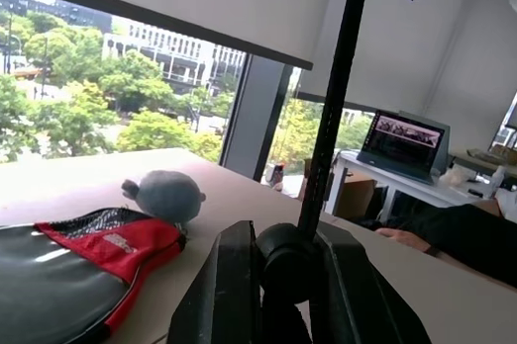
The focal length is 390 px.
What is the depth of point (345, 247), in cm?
8.0
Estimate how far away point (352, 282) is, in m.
0.070
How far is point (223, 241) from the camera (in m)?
0.085
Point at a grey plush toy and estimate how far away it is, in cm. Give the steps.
Pixel: (166, 193)
Endpoints: (140, 181), (199, 210)
Span in the image = √((199 − 140)² + (210 − 181)²) = 66 px
Physical span ≈ 8.3 cm
Depth = focal length × physical span / span in the image = 390 × 8.3 / 66 = 49.0 cm
